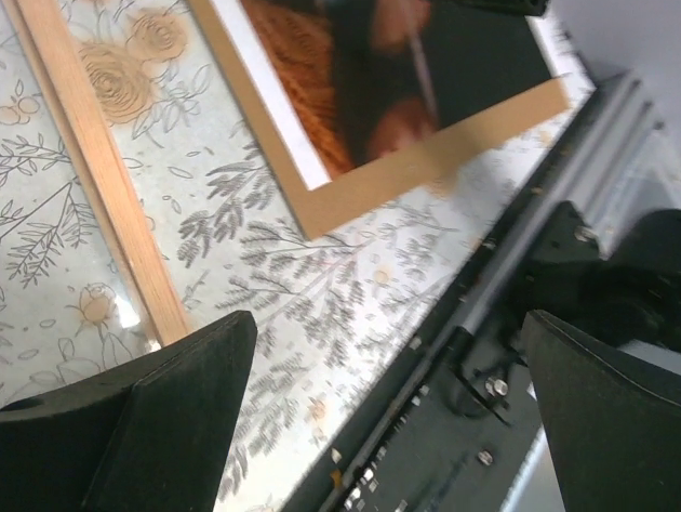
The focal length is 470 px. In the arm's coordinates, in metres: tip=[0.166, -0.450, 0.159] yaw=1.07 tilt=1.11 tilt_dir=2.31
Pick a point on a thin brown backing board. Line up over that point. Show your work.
Thin brown backing board: pixel (114, 208)
Where the gripper would land: (254, 319)
Offset right in the picture ≈ -0.077 m
Offset up in the picture ≈ 0.053 m
Picture right, in the arm's axes = (cos(yaw), sin(yaw)) = (cos(1.07), sin(1.07)) = (0.480, 0.877)
Picture up, in the arm's axes = (-sin(yaw), cos(yaw)) = (-0.877, 0.480)
Move = offset right × picture right + offset up × picture up = -0.077 × (0.480, 0.877) + 0.053 × (-0.877, 0.480) = (-0.083, -0.042) m
Target = tip + move = (0.166, -0.450) + (-0.083, -0.042) = (0.083, -0.492) m
Distance to move = √((-0.083)² + (-0.042)²) = 0.093 m
Lined up to begin with (within 0.02 m)? 0.093 ≥ 0.02, so no
